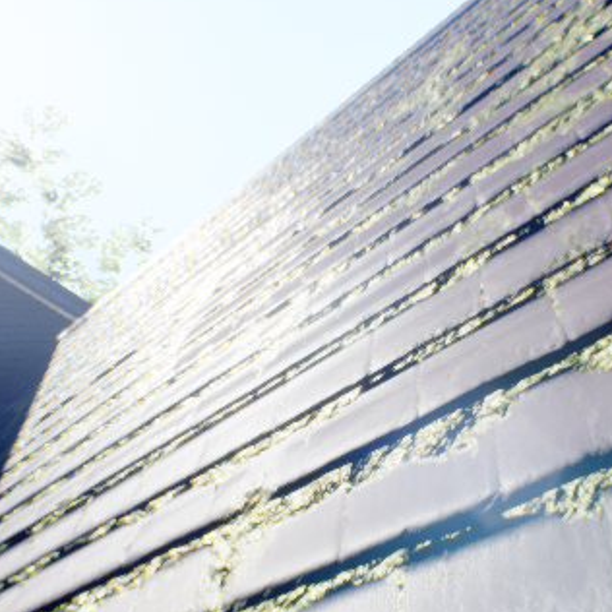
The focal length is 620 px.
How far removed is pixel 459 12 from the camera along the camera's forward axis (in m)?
5.80

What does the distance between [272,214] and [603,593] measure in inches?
172

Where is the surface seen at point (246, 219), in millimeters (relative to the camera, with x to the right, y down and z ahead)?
(-480, -720, 5647)

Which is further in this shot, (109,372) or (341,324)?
(109,372)

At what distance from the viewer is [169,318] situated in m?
4.80

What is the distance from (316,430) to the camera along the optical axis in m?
1.89

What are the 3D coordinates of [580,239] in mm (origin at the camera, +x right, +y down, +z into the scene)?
(753, -179, 1641)

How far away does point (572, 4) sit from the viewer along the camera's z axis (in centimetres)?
345

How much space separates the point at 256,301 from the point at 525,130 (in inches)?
64.9

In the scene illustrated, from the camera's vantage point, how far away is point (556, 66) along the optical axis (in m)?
2.85

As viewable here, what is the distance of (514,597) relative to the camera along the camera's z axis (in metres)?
0.96

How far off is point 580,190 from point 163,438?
2.02 meters

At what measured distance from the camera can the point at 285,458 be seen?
1902 mm

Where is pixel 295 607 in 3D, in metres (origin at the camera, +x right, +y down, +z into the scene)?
(-0.02, 0.68, 1.35)

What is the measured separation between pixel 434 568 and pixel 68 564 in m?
1.90

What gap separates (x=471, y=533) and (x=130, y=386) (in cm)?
324

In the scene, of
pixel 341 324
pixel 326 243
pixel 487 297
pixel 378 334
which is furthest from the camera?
pixel 326 243

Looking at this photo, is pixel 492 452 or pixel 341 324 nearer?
pixel 492 452

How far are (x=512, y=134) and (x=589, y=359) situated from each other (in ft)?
5.25

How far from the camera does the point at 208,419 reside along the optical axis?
2637 mm

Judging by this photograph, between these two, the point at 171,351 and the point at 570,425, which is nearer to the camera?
the point at 570,425

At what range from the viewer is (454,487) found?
1.27 metres

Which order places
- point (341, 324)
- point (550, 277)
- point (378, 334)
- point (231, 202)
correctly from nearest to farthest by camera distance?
point (550, 277)
point (378, 334)
point (341, 324)
point (231, 202)
